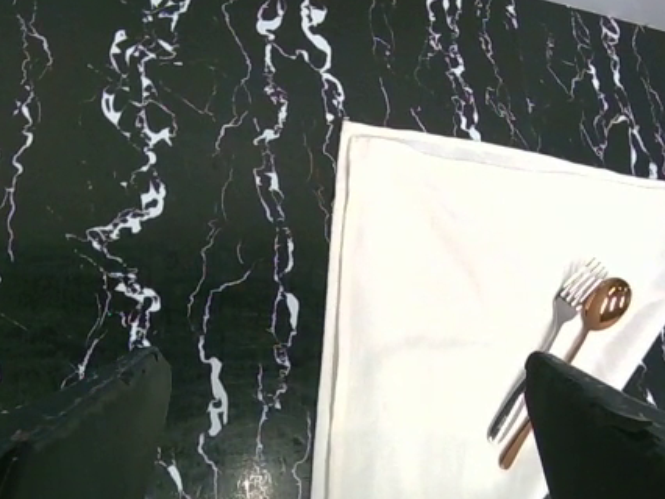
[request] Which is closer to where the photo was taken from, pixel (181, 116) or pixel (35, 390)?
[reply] pixel (35, 390)
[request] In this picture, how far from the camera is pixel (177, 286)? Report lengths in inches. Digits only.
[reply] 16.8
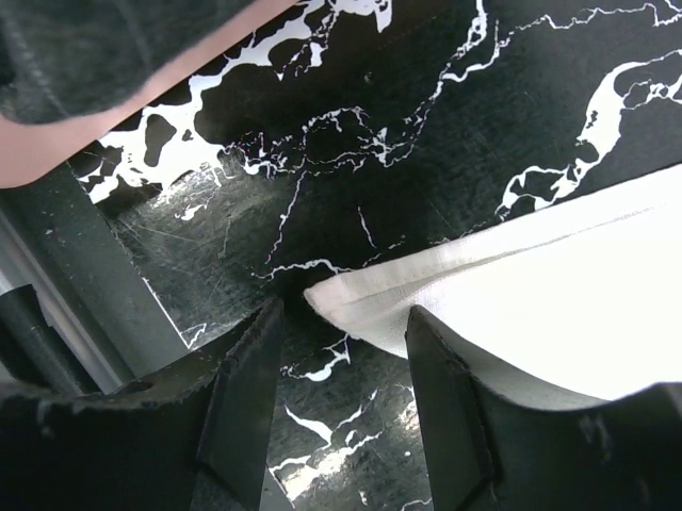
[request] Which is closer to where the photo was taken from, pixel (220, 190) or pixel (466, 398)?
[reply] pixel (466, 398)
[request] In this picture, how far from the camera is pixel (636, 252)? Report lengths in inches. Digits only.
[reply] 6.2
